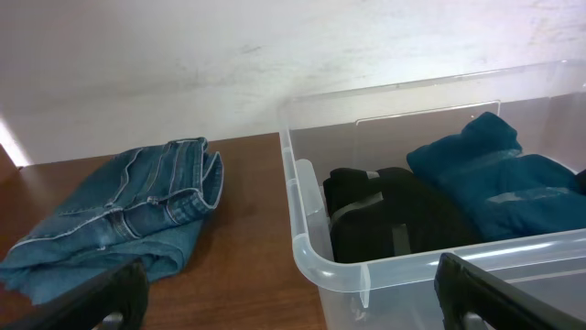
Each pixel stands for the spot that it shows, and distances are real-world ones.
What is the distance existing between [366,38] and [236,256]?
446 mm

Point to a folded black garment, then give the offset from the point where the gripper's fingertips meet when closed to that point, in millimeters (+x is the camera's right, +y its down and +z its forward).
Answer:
[394, 215], offset (91, 12, 173)

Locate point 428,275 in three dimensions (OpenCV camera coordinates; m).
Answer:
(0.067, 0.055, 0.148)

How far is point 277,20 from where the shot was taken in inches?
20.51

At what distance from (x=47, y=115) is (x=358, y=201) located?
0.625 metres

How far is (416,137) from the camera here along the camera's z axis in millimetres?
397

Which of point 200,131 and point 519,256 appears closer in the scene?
point 519,256

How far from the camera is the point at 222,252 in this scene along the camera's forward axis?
0.342 meters

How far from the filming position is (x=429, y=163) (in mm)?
351

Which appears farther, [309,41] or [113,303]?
[309,41]

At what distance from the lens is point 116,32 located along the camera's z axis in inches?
20.19

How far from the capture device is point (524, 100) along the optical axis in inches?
15.21

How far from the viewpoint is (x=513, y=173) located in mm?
297

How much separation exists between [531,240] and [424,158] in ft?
0.744

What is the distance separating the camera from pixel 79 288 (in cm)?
7.1

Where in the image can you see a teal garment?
(513, 184)

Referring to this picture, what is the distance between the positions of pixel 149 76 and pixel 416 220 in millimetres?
522

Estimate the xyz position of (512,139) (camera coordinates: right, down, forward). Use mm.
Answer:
(249, -29, 336)

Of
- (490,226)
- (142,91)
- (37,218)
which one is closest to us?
(490,226)
